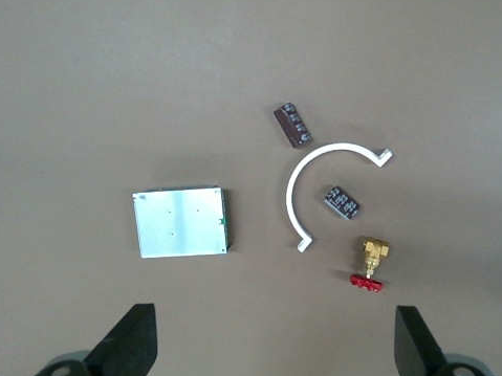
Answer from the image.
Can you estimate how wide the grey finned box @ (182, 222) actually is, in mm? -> Around 131 mm
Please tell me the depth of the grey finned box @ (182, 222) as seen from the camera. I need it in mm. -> Around 591 mm
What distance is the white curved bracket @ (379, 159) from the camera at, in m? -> Around 0.588 m
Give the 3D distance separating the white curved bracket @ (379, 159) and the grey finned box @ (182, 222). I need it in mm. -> Around 300 mm
